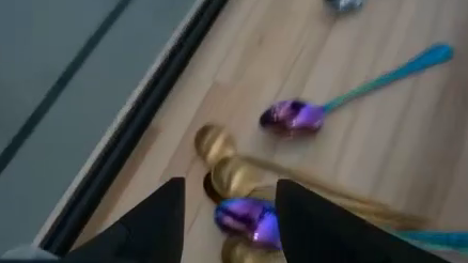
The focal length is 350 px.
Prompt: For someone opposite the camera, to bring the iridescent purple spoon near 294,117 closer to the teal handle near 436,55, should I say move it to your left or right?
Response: Left.

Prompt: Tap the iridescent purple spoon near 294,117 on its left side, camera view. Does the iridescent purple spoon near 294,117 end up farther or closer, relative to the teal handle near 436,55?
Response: Closer.

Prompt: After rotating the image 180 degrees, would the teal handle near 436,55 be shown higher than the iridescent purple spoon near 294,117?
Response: No.

